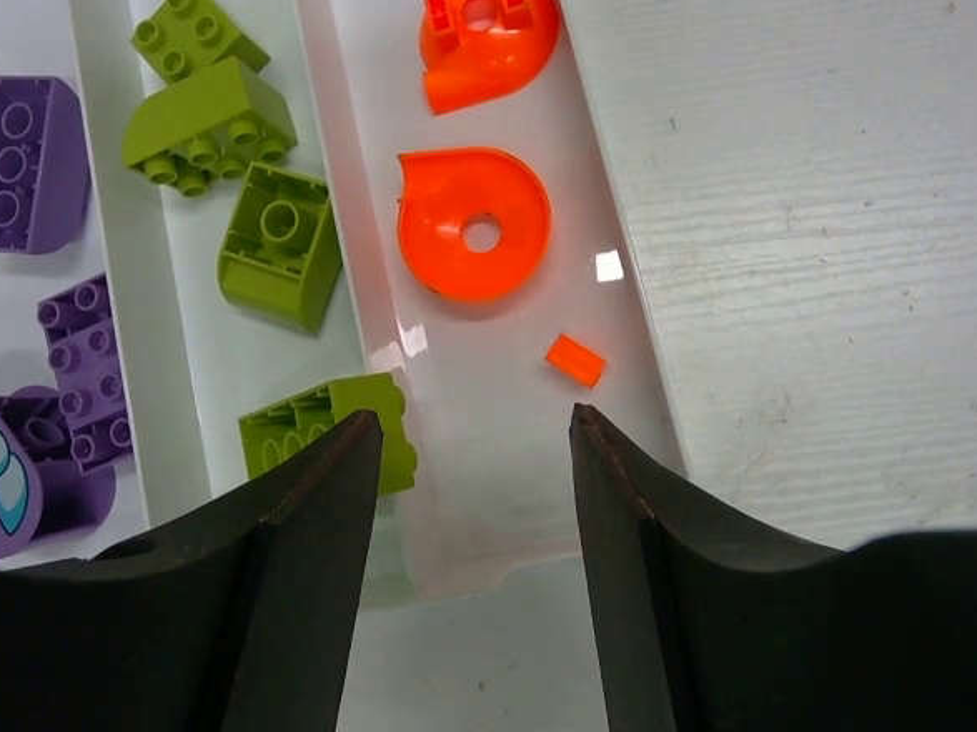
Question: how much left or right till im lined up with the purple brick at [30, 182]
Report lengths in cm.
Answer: left: 16.1

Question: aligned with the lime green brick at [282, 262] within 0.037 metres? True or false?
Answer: false

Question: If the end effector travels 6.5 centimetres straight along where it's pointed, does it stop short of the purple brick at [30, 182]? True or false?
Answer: true

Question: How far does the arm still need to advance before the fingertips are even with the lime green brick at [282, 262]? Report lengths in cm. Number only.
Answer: 7.6

